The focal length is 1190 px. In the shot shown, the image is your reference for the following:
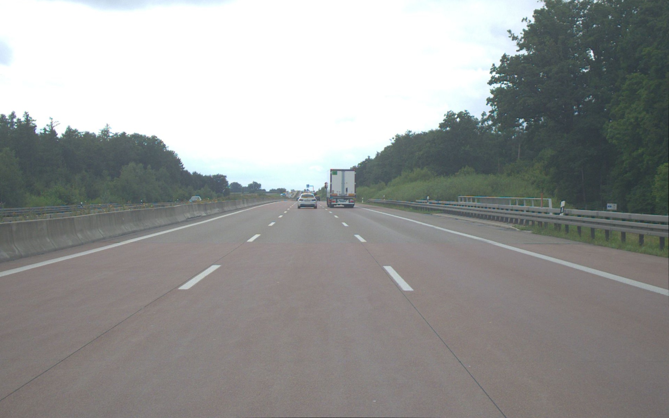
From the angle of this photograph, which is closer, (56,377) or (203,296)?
(56,377)

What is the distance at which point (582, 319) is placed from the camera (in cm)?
1433

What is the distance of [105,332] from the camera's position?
13.0m

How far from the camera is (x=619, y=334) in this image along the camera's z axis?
42.6 ft

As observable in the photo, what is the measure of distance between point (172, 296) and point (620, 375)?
27.8ft

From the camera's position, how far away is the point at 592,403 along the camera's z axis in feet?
28.5

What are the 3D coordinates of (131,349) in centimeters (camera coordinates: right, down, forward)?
(-194, 139, 1157)

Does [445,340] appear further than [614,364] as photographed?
Yes

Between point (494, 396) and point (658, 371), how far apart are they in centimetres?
199

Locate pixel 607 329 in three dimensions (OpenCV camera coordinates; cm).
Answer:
(311, 140, 1346)

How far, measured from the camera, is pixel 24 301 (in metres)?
16.2

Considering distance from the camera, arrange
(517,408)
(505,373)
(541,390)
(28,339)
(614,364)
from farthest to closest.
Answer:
(28,339)
(614,364)
(505,373)
(541,390)
(517,408)

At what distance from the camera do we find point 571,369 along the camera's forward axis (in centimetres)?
1044

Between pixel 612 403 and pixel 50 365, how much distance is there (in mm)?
4856

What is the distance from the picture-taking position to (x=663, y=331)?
43.6ft

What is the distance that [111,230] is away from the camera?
37.6m

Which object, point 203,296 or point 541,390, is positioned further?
point 203,296

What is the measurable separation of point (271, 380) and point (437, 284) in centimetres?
1017

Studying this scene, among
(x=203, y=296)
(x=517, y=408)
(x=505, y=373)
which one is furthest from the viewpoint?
(x=203, y=296)

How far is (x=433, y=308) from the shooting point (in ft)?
51.4

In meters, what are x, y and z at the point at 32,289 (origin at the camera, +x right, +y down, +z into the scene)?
(-4.56, 1.29, 18.12)

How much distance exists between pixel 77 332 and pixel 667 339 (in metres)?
6.29

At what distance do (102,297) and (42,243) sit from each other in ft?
39.2
